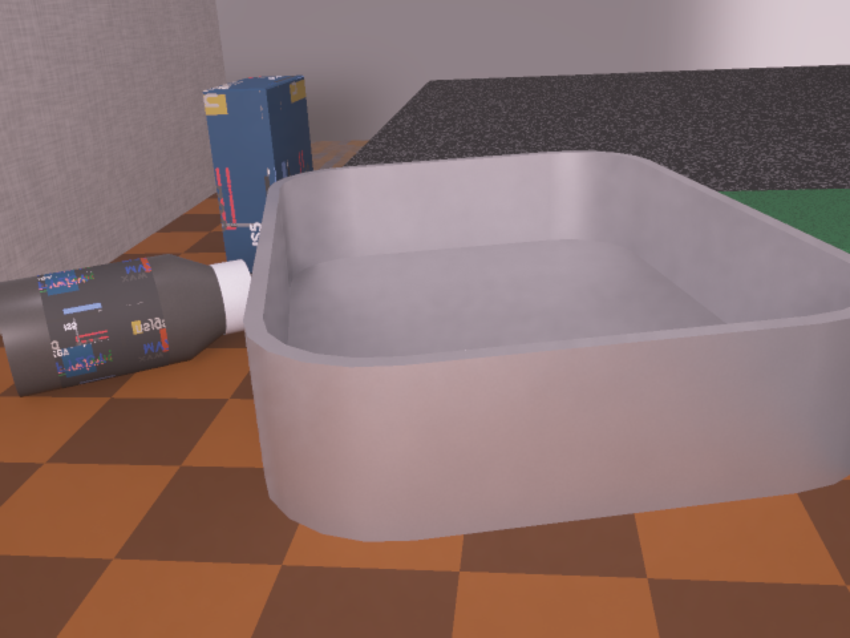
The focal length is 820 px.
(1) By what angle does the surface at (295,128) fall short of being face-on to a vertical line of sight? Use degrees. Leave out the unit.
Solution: 90
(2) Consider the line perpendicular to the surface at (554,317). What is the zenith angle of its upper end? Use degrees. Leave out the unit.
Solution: 0
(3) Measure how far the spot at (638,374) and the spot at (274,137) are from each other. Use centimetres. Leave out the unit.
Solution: 27
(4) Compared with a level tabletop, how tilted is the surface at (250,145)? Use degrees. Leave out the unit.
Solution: 90
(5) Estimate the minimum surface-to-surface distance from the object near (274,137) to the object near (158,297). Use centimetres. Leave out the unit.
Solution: 8
